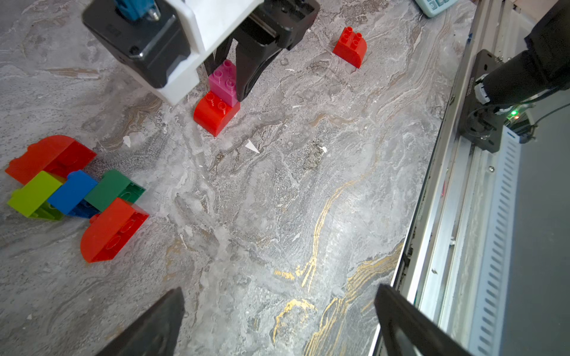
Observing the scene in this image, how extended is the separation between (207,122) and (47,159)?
0.133 m

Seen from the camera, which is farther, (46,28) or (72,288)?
(46,28)

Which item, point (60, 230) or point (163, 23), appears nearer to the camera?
point (163, 23)

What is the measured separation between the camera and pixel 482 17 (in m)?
0.410

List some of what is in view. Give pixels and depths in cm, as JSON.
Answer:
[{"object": "loose red brick", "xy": [349, 46], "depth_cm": 28.8}, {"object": "pink brick", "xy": [223, 82], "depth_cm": 20.0}]

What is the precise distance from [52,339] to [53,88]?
223 mm

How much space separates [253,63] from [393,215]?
0.231 m

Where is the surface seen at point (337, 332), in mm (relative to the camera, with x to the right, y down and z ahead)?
(59, 146, 206)

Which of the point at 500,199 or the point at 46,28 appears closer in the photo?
the point at 46,28

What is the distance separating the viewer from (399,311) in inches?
3.02

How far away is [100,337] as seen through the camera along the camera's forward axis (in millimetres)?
168

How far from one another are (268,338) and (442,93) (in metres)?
0.420

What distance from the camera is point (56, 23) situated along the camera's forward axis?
228 millimetres

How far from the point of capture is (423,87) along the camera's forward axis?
0.326 meters

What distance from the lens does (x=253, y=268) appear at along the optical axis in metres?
0.205

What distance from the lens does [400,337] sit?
80mm

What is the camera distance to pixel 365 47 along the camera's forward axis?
0.981ft

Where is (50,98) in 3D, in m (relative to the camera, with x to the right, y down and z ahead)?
(-0.237, -0.081, 0.206)
